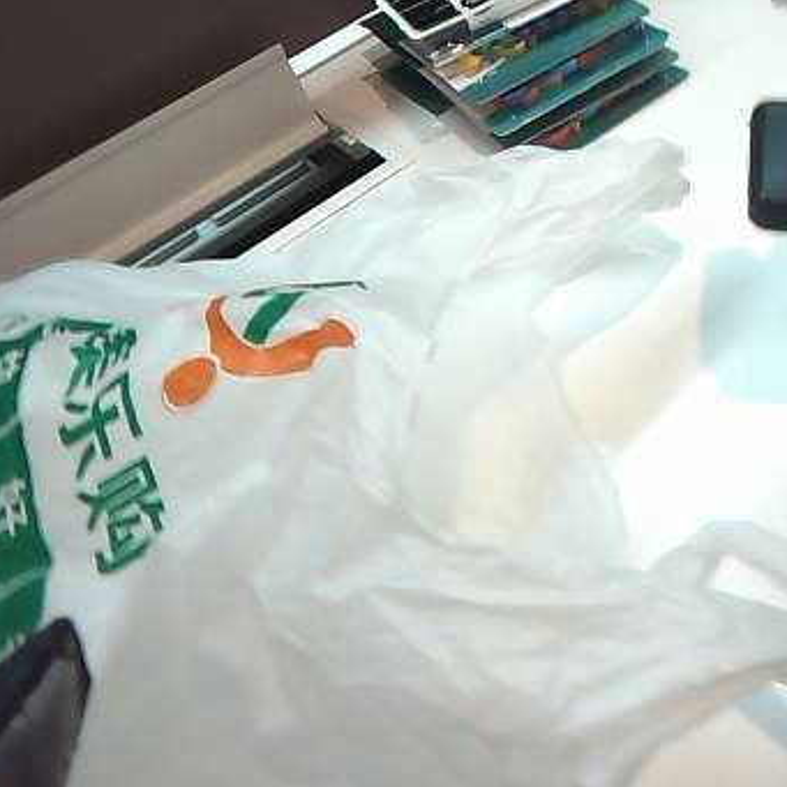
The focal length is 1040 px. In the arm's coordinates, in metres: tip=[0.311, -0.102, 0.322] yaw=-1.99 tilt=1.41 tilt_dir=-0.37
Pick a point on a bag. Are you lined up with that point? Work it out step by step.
Bag: pixel (370, 492)
Spot straight below the gripper: below the picture
Gap right in the picture ≈ -0.065 m
Gap up in the picture ≈ 0.106 m
Picture right, in the arm's axes = (cos(yaw), sin(yaw)) = (cos(-1.99), sin(-1.99)) = (-0.407, -0.913)
Picture up, in the arm's axes = (-sin(yaw), cos(yaw)) = (0.913, -0.407)
Move = gap right × picture right + gap up × picture up = -0.065 × (-0.407, -0.913) + 0.106 × (0.913, -0.407) = (0.123, 0.016) m
New position = tip + move = (0.311, -0.102) + (0.123, 0.016) = (0.434, -0.086) m
Distance to move = √(0.123² + 0.016²) = 0.124 m
Lined up (within 0.02 m)? 0.124 ≥ 0.02, so no
